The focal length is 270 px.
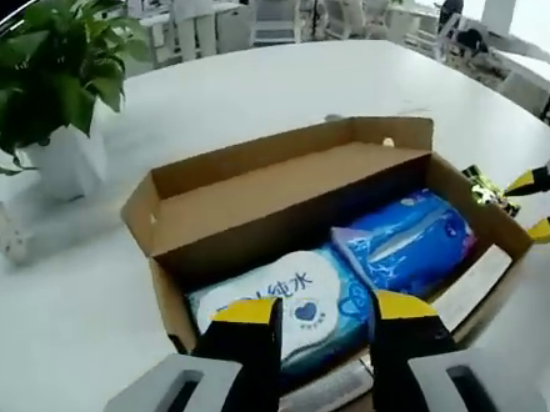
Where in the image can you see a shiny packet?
[485,187]

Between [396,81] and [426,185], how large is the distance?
49.0 centimetres

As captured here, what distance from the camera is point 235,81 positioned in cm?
61.3

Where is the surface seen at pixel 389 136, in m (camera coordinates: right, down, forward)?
(0.147, -0.089, 0.312)

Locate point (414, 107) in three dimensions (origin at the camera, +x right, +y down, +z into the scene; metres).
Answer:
(0.304, -0.215, 0.498)

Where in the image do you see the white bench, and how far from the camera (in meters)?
(221,90), 0.580 meters

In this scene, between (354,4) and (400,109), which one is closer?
(400,109)

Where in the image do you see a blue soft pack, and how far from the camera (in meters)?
(406, 240), 0.211 meters

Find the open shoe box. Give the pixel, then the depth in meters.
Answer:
(281, 185), 0.266 meters

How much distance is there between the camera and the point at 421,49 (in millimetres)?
1838

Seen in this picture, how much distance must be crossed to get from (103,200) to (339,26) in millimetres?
3161

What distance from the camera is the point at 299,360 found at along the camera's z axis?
0.527 ft

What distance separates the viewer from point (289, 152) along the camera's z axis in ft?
1.158

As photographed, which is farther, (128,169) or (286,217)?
(128,169)

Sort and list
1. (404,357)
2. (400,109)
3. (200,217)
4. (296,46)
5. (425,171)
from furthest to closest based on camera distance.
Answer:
(296,46) > (400,109) > (425,171) > (200,217) > (404,357)

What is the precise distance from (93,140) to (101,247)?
18.4 cm

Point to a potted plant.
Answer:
(38, 79)

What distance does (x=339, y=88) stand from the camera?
56.4cm

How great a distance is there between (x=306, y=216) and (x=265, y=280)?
64 mm

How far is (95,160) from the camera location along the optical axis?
367mm

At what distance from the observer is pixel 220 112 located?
0.500m

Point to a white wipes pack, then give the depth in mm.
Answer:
(305,292), 186 mm

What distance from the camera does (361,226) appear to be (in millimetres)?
232
